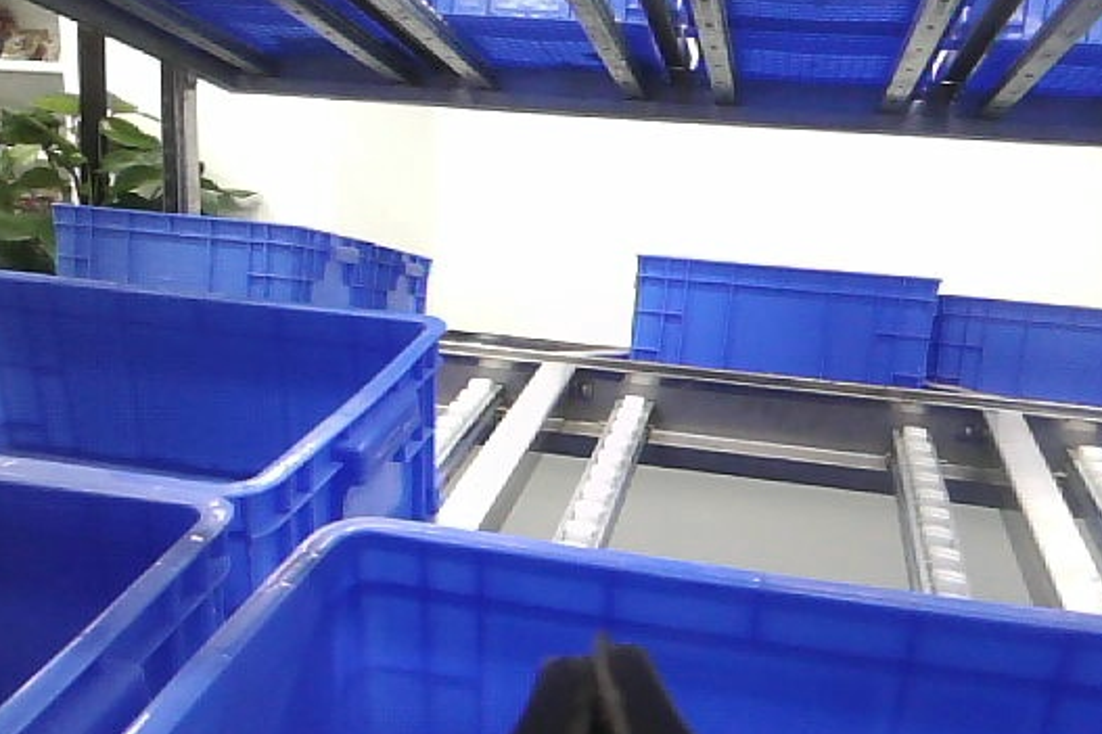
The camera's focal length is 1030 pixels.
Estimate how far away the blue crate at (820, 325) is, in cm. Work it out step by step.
Real size ≈ 41.5 cm
Edge pixels: (637, 307), (928, 333)
Size in pixels = √((928 − 637)² + (333 − 307)²) = 292 px
Distance = focal length × real size ÷ size in pixels = 1030 × 41.5 ÷ 292 = 146.4 cm
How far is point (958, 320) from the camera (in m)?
1.760
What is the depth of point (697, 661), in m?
0.494
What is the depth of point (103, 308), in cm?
86.8
